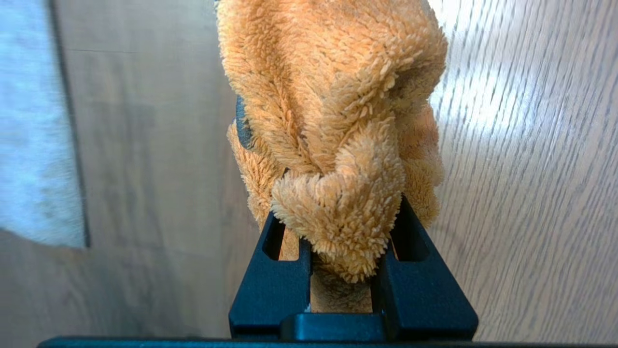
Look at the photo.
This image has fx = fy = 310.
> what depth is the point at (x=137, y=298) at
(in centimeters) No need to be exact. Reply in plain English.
The depth of the point at (x=137, y=298) is 56 centimeters.
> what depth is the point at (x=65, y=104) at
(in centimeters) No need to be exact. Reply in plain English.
The depth of the point at (x=65, y=104) is 49 centimeters.
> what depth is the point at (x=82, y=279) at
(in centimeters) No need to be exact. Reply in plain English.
The depth of the point at (x=82, y=279) is 60 centimeters.
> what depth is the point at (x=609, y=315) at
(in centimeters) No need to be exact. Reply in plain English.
The depth of the point at (x=609, y=315) is 34 centimeters.
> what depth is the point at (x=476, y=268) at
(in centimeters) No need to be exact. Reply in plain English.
The depth of the point at (x=476, y=268) is 37 centimeters.
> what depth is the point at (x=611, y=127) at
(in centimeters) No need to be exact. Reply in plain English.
The depth of the point at (x=611, y=127) is 30 centimeters.
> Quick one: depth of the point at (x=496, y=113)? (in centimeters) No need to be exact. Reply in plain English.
The distance from the camera to the point at (x=496, y=113) comes out to 32 centimeters.
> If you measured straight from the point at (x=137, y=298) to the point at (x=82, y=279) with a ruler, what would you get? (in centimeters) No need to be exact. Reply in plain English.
As the crow flies, the point at (x=137, y=298) to the point at (x=82, y=279) is 13 centimeters.
